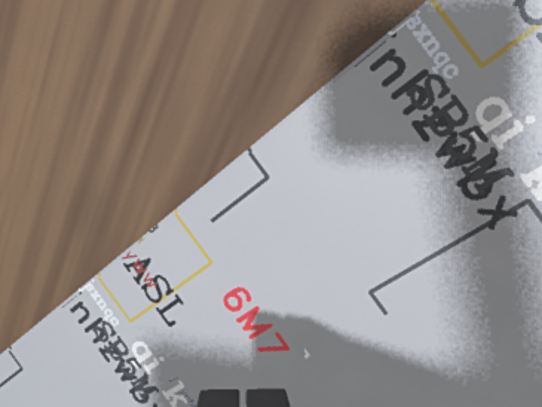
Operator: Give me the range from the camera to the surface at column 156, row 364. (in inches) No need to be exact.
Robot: 6 inches
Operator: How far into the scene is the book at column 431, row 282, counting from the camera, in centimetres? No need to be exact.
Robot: 12 centimetres
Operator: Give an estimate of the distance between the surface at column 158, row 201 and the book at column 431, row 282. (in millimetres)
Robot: 81 millimetres
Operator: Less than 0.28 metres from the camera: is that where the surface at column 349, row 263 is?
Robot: yes
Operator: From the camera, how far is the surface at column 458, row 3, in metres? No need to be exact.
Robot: 0.10 metres
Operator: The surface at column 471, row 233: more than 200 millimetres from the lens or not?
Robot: no
